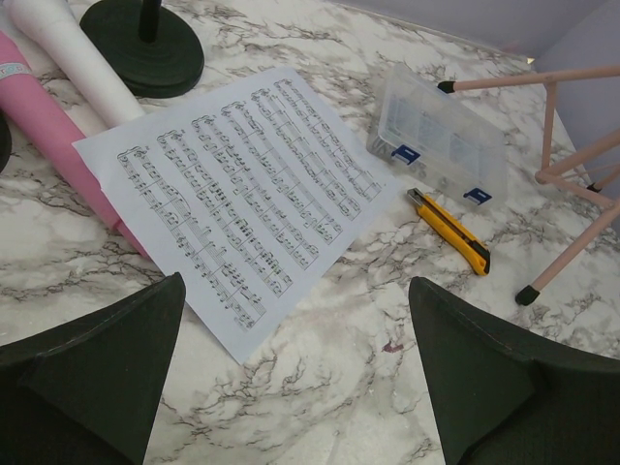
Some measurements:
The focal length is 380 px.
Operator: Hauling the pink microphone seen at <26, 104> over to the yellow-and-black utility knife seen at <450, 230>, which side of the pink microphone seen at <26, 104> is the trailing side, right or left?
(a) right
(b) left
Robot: b
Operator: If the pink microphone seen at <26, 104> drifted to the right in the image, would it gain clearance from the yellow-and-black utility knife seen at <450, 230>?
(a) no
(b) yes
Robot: a
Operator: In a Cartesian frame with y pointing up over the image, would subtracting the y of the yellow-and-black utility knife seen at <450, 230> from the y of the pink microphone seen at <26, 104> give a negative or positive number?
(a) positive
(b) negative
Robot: a
